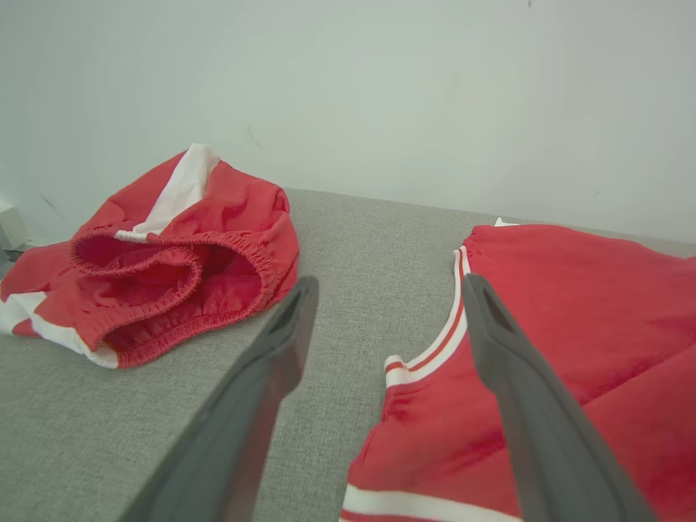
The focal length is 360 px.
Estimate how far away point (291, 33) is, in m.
0.515
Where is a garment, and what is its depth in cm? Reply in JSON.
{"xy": [177, 262], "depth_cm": 22.4}
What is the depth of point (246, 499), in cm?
6.5
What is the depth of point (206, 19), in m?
0.516
